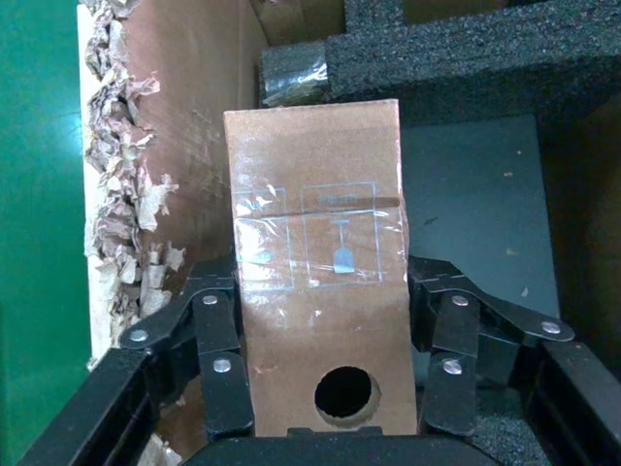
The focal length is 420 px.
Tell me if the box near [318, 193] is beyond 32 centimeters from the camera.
nope

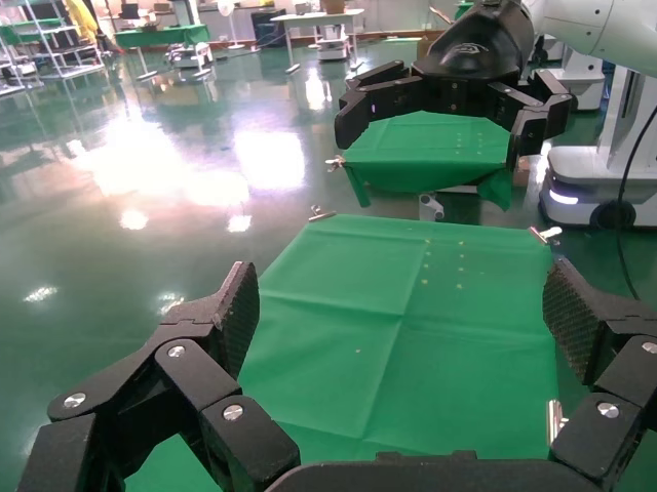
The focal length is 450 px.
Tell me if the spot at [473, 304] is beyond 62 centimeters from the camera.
yep

